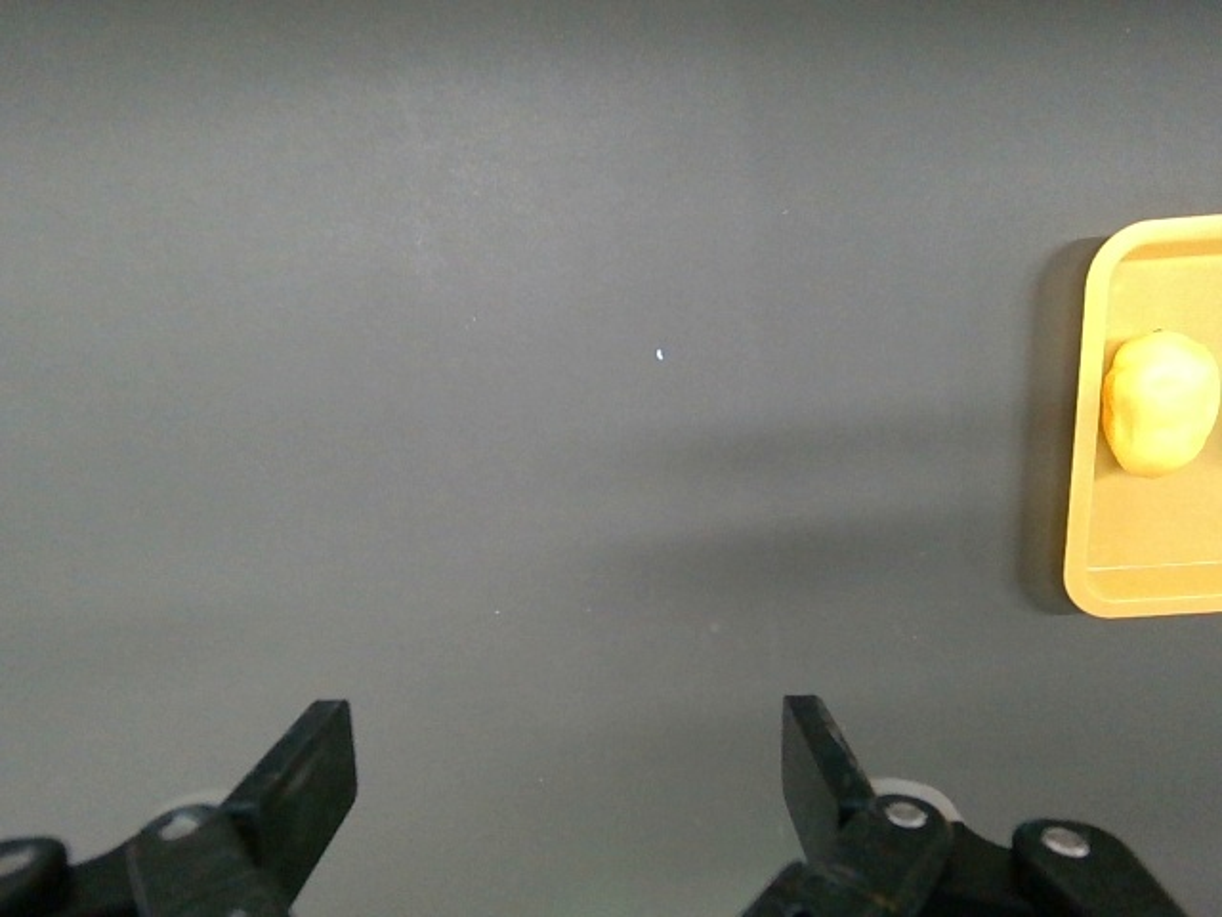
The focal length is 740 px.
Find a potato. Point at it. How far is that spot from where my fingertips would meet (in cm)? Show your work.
Where the fingertips would meet: pixel (570, 746), depth ≈ 16.4 cm
Potato: pixel (1158, 398), depth ≈ 45.0 cm
Forward = object depth − fingertip depth = 45.0 − 16.4 = 28.6 cm
Right of the fingertips ≈ 34.2 cm
Down from the fingertips ≈ -10.4 cm
Distance = √(forward² + right² + down²) = √(28.6² + 34.2² + (-10.4)²) = 45.8 cm
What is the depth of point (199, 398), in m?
0.510
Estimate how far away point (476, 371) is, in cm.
50.3
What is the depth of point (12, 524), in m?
0.534
